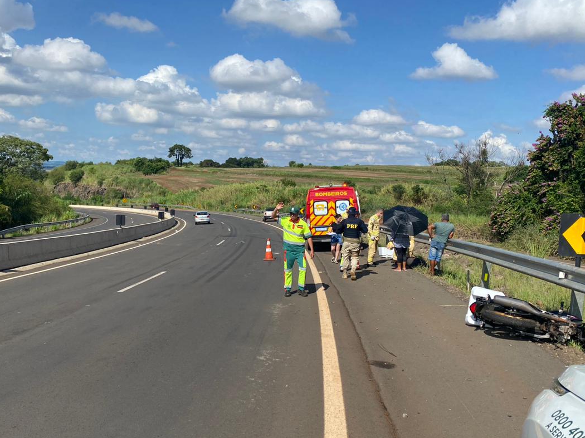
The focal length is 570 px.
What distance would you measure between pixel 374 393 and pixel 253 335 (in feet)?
9.00

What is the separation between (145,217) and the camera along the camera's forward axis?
66913mm

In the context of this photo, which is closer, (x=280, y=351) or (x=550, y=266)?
(x=280, y=351)

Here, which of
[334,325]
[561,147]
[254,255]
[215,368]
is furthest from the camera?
[561,147]

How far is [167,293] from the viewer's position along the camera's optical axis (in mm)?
11777

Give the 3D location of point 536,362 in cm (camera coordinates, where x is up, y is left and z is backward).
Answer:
(-164, -279, -661)

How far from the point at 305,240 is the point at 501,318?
5036 millimetres

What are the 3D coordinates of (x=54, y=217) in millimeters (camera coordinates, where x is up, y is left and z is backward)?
(112, 25002, -59382)

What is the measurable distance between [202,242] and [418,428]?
24498 mm

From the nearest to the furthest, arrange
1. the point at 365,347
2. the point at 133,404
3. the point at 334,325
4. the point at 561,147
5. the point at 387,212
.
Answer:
the point at 133,404
the point at 365,347
the point at 334,325
the point at 387,212
the point at 561,147

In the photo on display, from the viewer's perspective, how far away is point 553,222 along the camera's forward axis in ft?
78.3

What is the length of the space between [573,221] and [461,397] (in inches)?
147

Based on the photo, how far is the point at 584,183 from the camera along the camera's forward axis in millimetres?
23839

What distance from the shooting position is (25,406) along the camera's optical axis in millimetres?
5028

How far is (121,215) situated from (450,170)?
31609 millimetres

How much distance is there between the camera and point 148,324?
8.55 meters

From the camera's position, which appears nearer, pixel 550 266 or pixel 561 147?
pixel 550 266

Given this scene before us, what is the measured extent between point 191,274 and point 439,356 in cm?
951

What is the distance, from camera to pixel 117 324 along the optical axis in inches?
337

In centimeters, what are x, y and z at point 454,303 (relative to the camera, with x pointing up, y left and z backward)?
(-155, -295, -1051)

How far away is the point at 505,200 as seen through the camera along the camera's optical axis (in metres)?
27.4

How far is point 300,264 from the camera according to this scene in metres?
11.4

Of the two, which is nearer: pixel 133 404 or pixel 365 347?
pixel 133 404
